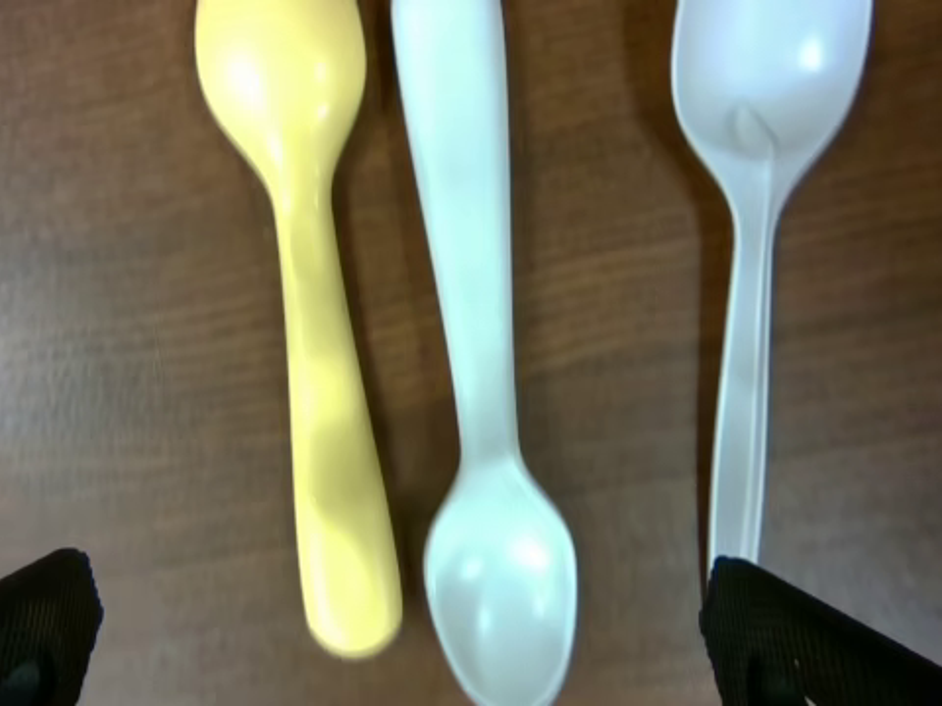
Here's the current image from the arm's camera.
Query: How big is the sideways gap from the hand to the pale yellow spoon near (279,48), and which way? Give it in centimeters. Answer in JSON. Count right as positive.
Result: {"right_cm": -2.3}
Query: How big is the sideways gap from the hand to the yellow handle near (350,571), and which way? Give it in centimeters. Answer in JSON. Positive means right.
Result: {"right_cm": -1.1}
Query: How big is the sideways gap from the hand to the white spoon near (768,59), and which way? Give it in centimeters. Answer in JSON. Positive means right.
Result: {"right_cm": 7.1}
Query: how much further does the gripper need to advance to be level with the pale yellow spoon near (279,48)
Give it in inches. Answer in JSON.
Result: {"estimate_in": 2.5}
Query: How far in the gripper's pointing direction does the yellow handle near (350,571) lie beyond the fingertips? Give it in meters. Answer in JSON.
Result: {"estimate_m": 0.035}
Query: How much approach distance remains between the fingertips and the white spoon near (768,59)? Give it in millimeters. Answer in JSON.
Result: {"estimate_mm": 62}
